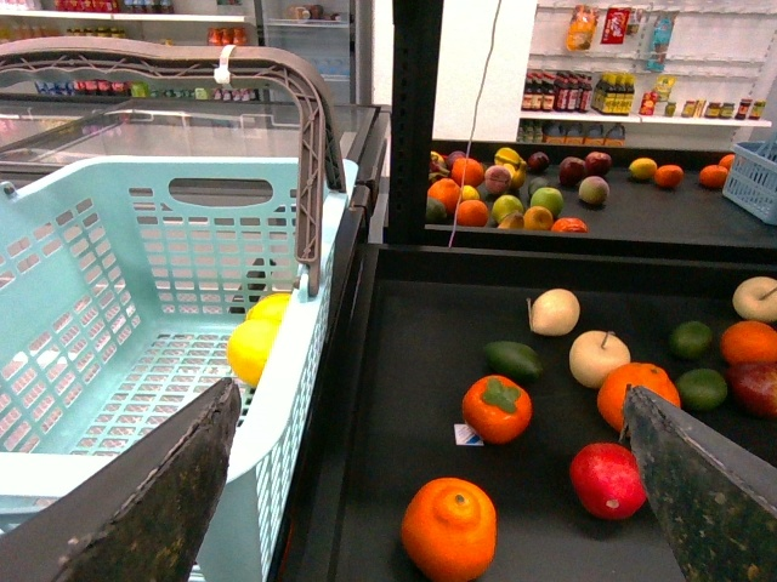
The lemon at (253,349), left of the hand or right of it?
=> Left.
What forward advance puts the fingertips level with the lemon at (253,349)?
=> 0.273 m.
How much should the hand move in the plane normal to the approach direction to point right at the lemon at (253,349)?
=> 0.129 m to the left, 0.188 m down.
